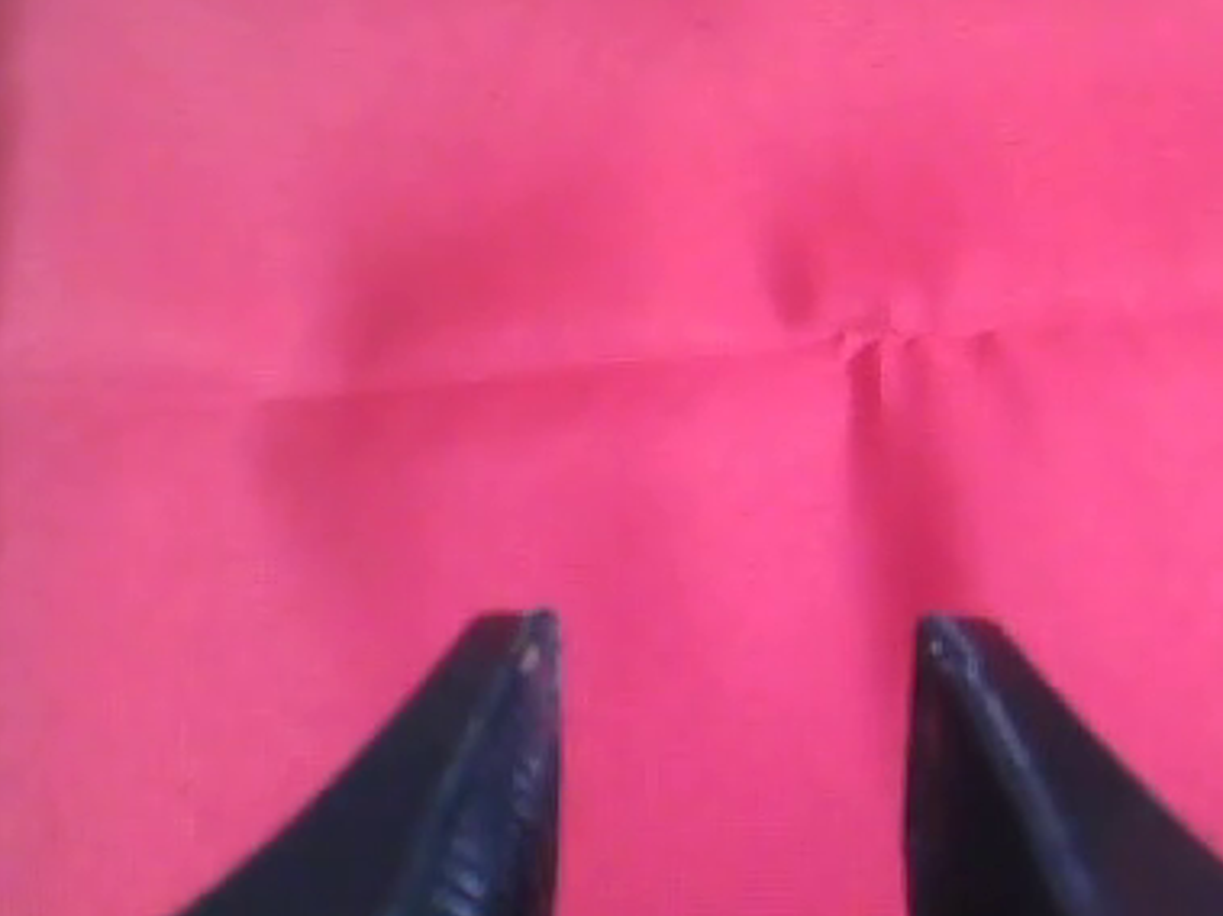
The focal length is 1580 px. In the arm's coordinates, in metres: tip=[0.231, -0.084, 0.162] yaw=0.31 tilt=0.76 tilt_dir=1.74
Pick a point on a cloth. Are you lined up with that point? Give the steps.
Cloth: pixel (1176, 233)
Going straight down, the gripper lands at: (606, 868)
Gap right in the image ~ 0.125 m
Gap up in the image ~ 0.137 m
Image right, in the arm's axes = (cos(yaw), sin(yaw)) = (cos(0.31), sin(0.31)) = (0.952, 0.305)
Image up, in the arm's axes = (-sin(yaw), cos(yaw)) = (-0.305, 0.952)
Move = gap right * image right + gap up * image up = 0.125 * (0.952, 0.305) + 0.137 * (-0.305, 0.952) = (0.077, 0.169) m
New position = tip + move = (0.231, -0.084) + (0.077, 0.169) = (0.308, 0.085) m
Distance to move = sqrt(0.077**2 + 0.169**2) = 0.186 m
Lined up (within 0.02 m)? 0.186 >= 0.02, so no
